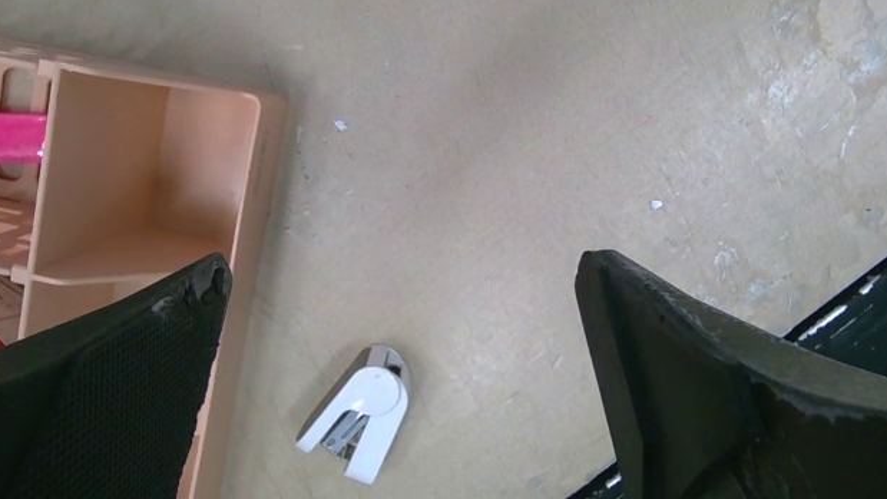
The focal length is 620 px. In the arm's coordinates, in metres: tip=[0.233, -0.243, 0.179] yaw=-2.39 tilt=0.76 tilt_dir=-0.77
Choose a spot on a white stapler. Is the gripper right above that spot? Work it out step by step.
White stapler: at (351, 426)
Spot straight below the gripper: (447, 187)
Error right in the image ~ -0.047 m
Error up in the image ~ -0.119 m
Image right, in the arm's axes = (cos(yaw), sin(yaw)) = (cos(-2.39), sin(-2.39)) = (-0.731, -0.683)
Image up, in the arm's axes = (-sin(yaw), cos(yaw)) = (0.683, -0.731)
Move = error right * image right + error up * image up = -0.047 * (-0.731, -0.683) + (-0.119) * (0.683, -0.731) = (-0.047, 0.119) m
New position = tip + move = (0.233, -0.243) + (-0.047, 0.119) = (0.186, -0.124) m
Length of the move = sqrt((-0.047)**2 + 0.119**2) = 0.128 m
Lined up (within 0.02 m)? 0.128 >= 0.02, so no
